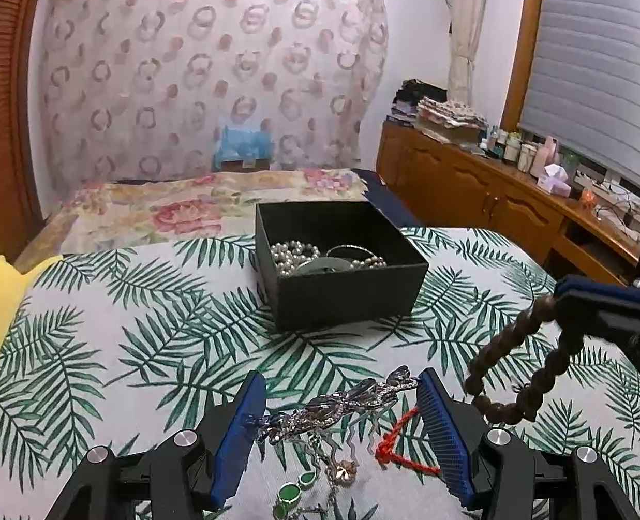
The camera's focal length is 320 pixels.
Of the wooden sideboard @ (499, 202) and the floral bed @ (198, 207), the one with the larger depth is the wooden sideboard.
The black box @ (343, 295) has a depth from the camera of 24.6cm.
In terms of distance to the camera, between point (324, 175) and the silver rhinestone hair clip @ (338, 406) the larger belongs to point (324, 175).
Between point (372, 140) and point (527, 135), the one more in the foreground is point (527, 135).
